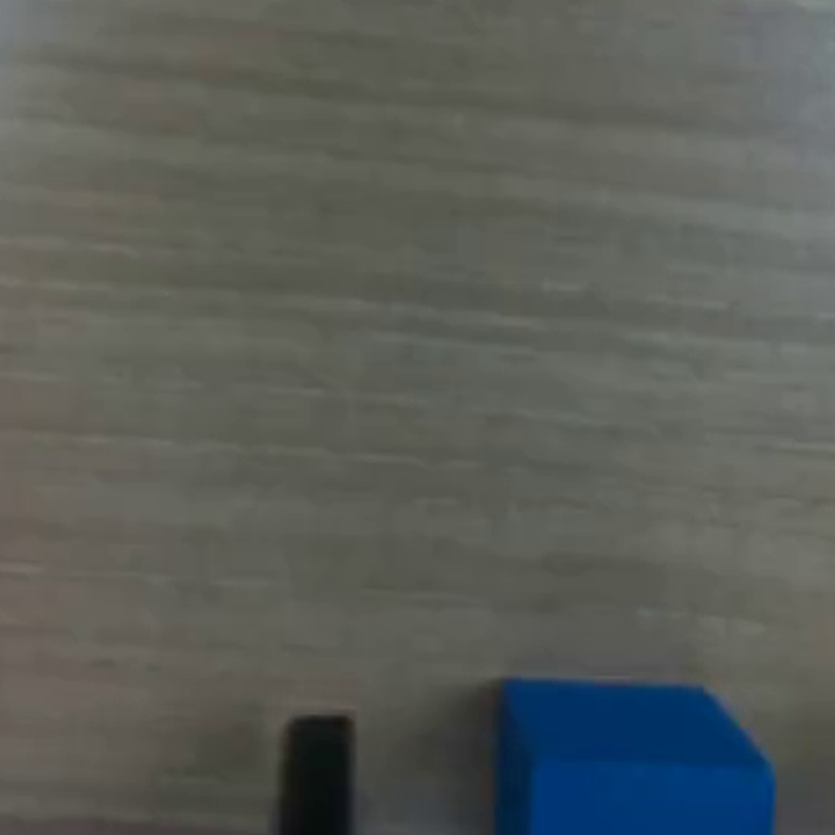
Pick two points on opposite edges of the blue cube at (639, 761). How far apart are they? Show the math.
Real size ≈ 3.0 cm
Endpoints: (498, 761), (765, 761)
Apparent size = 765 − 498 = 267 px
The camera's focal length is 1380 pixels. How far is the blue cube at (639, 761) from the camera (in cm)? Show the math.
Distance from the camera = focal length × real size / apparent size = 1380 × 3.0 / 267 = 15.5 cm
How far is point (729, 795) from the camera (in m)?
0.143
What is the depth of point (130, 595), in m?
0.164
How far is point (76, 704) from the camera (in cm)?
16.5
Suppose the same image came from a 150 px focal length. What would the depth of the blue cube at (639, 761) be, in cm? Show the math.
Distance from the camera = focal length × real size / apparent size = 150 × 3.0 / 267 = 1.7 cm
